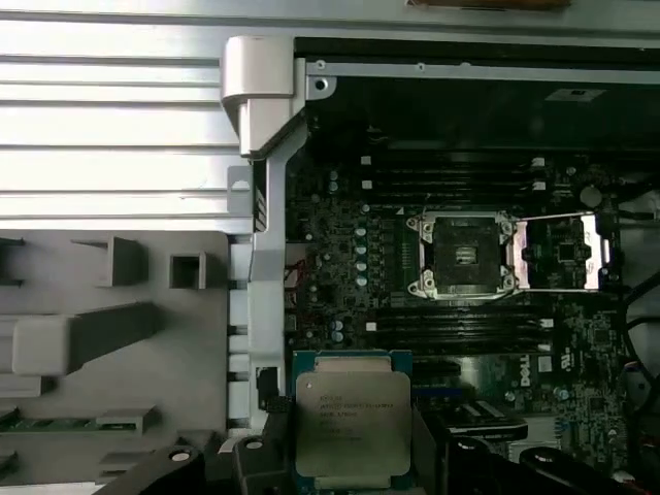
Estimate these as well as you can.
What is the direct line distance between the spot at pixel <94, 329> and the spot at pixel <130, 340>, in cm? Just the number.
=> 6.6
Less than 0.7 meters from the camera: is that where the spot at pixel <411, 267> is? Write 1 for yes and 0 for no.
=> 1
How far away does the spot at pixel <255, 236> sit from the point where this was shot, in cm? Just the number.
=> 20.7
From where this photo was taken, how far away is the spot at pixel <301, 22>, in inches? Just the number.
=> 14.8
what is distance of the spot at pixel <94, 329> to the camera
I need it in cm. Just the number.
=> 23.7
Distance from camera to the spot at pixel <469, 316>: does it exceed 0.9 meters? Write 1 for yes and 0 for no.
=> 0
